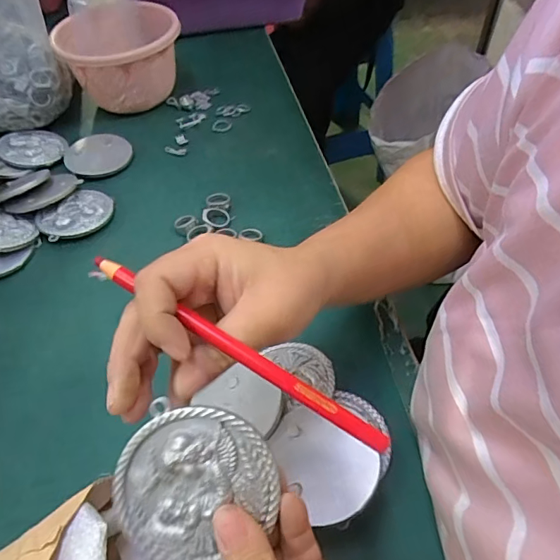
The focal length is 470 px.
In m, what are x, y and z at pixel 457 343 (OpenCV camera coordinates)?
(0.094, 0.034, 0.249)

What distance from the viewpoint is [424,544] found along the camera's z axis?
0.933 ft

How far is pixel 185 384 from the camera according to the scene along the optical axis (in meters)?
0.23

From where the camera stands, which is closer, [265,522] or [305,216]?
[265,522]

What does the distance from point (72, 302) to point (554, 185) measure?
384mm

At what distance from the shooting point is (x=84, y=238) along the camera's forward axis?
1.520ft

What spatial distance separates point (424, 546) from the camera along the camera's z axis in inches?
11.16

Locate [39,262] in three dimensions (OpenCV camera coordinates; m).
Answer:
(-0.231, -0.017, 0.451)

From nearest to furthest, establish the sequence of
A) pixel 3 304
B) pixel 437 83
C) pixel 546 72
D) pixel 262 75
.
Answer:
pixel 546 72
pixel 3 304
pixel 262 75
pixel 437 83

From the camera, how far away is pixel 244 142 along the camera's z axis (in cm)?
54.6

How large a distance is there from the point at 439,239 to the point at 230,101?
382 millimetres

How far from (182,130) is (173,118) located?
1.18 inches

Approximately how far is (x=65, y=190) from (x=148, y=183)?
0.08 metres

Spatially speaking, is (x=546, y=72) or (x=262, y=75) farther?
(x=262, y=75)

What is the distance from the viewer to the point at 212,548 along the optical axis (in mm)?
209

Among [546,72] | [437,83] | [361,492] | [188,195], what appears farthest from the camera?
[437,83]

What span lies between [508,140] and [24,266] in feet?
1.38

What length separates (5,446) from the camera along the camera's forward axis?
33.9 cm

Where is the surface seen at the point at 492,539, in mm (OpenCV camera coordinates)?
(96, 117, 211)

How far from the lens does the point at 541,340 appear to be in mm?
188

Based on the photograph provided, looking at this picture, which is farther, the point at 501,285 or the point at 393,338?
the point at 393,338

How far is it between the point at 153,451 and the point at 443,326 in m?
0.17

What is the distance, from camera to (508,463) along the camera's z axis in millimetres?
213
